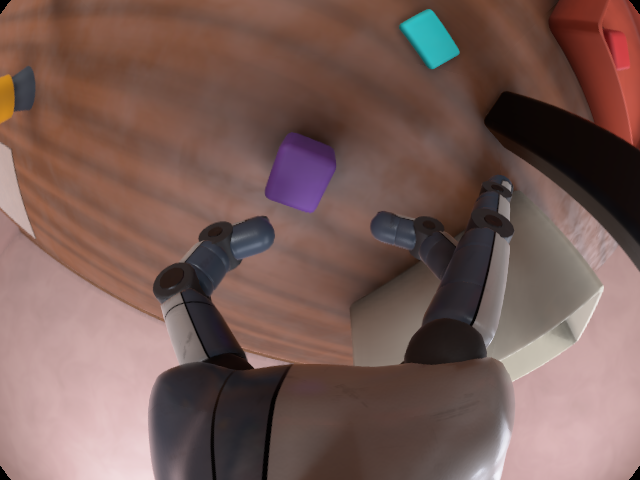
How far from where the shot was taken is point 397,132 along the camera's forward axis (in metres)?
0.140

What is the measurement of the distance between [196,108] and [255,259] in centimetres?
14.1

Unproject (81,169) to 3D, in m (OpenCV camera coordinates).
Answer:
(-0.244, -0.072, 0.145)

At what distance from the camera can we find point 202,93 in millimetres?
122

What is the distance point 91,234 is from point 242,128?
0.837 feet

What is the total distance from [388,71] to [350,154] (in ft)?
0.204

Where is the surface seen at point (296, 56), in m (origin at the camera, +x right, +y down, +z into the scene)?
(-0.014, -0.109, 0.110)

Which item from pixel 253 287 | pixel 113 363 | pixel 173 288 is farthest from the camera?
pixel 113 363

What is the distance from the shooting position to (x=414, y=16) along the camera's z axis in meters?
0.085

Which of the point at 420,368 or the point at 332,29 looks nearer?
the point at 420,368

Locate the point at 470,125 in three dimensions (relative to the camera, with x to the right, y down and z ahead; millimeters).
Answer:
(107, -82, 131)

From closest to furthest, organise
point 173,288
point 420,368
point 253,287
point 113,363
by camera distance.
point 420,368 → point 173,288 → point 253,287 → point 113,363

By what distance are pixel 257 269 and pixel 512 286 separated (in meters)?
0.221

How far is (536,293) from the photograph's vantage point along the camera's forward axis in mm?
107

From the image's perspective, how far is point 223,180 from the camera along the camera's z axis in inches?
6.47

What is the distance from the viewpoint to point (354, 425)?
2.4 cm

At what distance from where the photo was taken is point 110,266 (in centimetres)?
23.6

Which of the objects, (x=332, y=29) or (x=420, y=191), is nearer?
(x=332, y=29)

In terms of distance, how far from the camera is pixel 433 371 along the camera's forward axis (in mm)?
33

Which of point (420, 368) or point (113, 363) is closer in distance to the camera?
point (420, 368)

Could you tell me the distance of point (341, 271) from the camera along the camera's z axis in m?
0.225

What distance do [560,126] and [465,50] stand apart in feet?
0.256

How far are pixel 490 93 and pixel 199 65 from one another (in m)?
0.198
